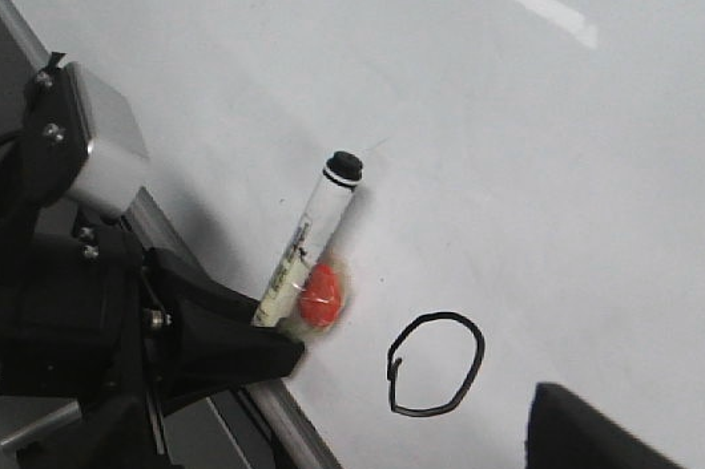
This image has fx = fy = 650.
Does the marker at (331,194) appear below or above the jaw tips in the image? In the image, the marker at (331,194) is above the jaw tips.
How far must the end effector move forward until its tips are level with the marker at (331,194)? Something like 5.9 in.
